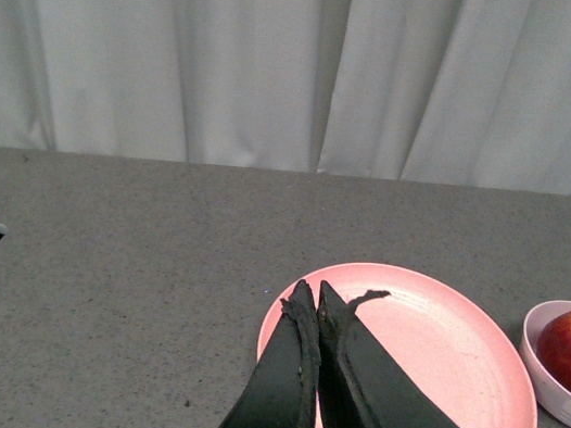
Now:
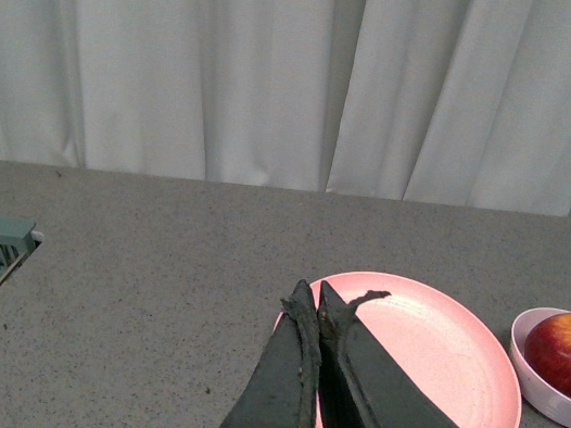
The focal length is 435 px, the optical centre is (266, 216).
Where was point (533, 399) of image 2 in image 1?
[547, 403]
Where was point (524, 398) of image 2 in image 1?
[539, 403]
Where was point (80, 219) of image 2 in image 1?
[48, 209]
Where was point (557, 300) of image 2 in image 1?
[567, 288]
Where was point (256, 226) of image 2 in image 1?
[242, 212]
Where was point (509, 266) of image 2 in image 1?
[515, 251]
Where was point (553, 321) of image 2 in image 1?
out of view
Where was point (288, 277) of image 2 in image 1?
[276, 269]
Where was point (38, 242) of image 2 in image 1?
[1, 235]
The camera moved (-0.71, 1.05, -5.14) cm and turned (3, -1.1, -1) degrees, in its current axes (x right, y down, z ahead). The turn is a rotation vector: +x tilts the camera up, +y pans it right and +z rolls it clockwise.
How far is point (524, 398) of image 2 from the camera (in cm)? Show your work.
Same point in image 1: (539, 403)
Lens distortion: small
Without the rotation = (539, 403) rotated by (-3, 1.1, 1) degrees = (554, 438)
Parallax in y = 438 - 398 = 40 px
Pixels from centre = 438 - 216 = 222 px
Depth = (focal length · move down - pixels from centre · move ahead) / parallax = (435 · 1.05 - 222 · (-5.14)) / 40 = (456.75 - (-1141.08)) / 40 = 1597.83 / 40 = 39.9 cm
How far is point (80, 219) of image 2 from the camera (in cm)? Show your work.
Same point in image 1: (48, 209)
Lens distortion: small
Without the rotation = (48, 209) rotated by (-3, 1.1, 1) degrees = (58, 228)
Parallax in x = 58 - 80 = -22 px
Pixels from centre = 58 - 266 = -208 px
Depth = (focal length · move right - pixels from centre · move ahead) / parallax = (435 · (-0.71) - (-208) · (-5.14)) / (-22) = (-308.85 - 1069.12) / (-22) = -1377.97 / (-22) = 62.6 cm
